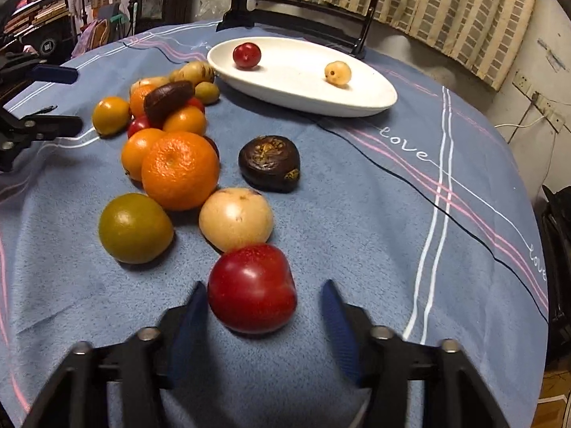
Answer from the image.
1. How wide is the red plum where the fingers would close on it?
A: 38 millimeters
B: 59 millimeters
A
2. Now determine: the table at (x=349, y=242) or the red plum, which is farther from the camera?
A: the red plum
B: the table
B
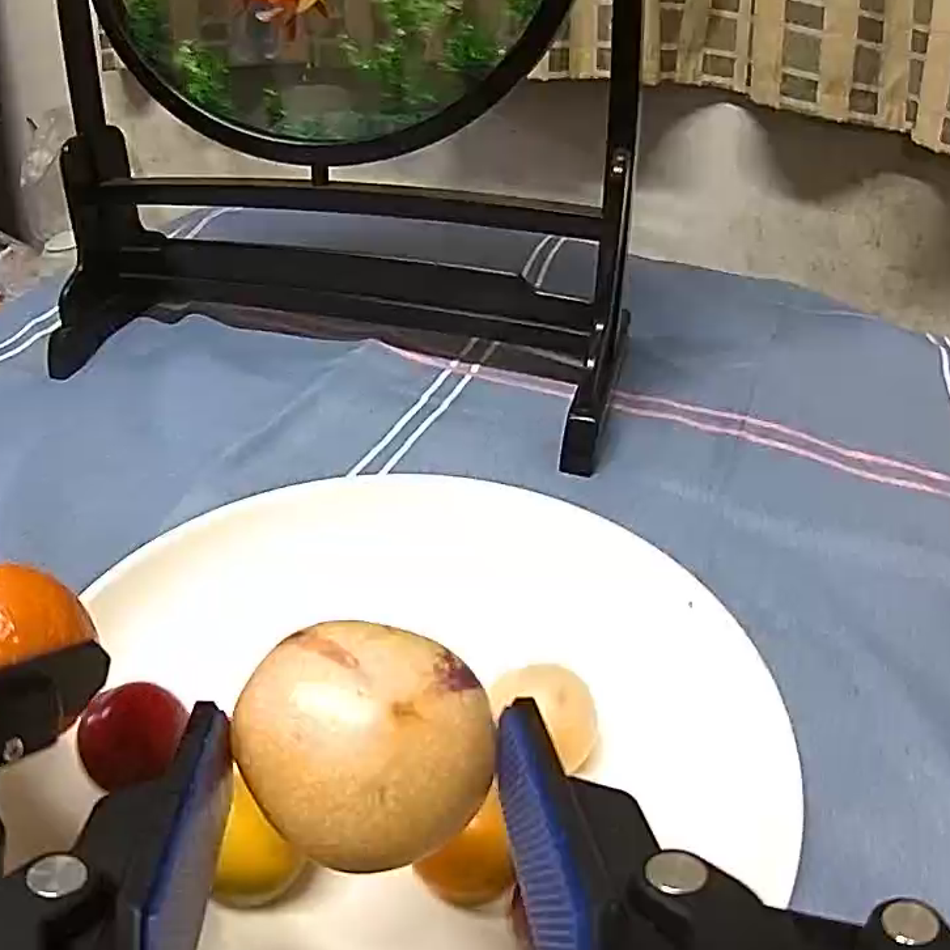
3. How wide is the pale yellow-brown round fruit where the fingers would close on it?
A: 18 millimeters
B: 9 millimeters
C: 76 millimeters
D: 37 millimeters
D
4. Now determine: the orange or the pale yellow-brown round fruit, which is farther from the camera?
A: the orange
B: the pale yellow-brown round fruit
A
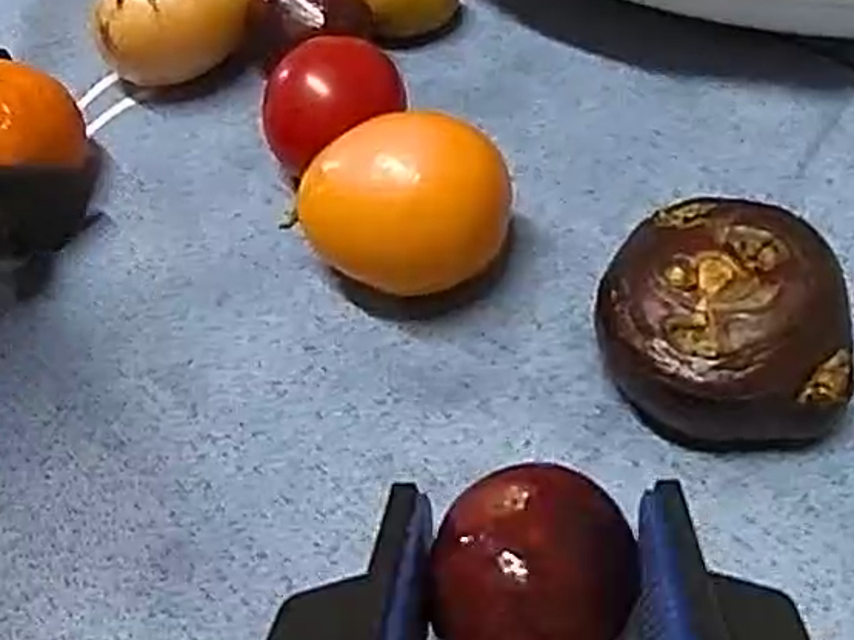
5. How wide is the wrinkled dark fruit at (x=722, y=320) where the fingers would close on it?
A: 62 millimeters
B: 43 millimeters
B
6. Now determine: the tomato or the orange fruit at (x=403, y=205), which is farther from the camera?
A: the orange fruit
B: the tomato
B
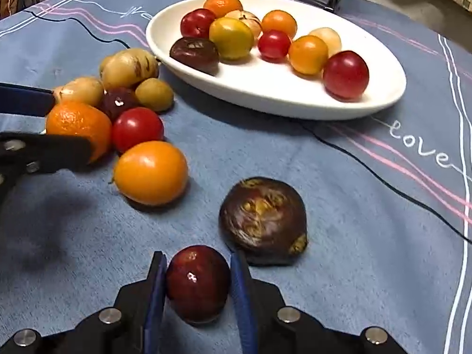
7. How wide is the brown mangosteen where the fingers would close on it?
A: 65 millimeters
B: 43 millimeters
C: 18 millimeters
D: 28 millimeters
B
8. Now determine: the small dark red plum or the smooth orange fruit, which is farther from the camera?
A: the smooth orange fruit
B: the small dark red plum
A
